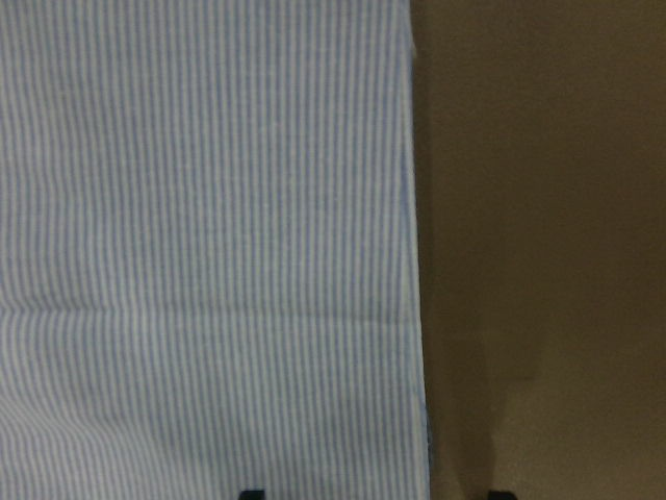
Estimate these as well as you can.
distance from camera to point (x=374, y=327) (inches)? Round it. approximately 5 in
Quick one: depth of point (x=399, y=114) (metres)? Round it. approximately 0.13 m
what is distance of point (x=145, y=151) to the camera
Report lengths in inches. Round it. approximately 5 in
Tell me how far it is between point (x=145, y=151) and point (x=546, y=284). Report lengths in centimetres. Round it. approximately 12 cm
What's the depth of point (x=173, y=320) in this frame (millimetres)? approximately 139 mm
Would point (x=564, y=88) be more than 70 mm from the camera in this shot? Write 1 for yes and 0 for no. 1
